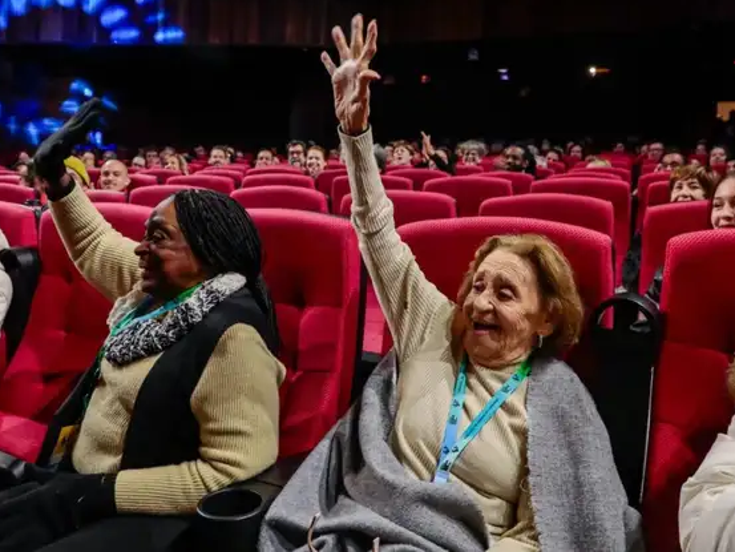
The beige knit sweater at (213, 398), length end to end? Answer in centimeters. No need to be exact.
Estimated 60 centimeters.

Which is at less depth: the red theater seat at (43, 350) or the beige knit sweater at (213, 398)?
It's the beige knit sweater.

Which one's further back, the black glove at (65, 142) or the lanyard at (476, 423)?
I think the black glove.

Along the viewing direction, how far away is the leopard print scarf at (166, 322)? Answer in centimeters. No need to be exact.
The depth is 229 centimeters.

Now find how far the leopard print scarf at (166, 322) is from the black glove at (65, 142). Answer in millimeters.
Around 531 millimeters, point to point.

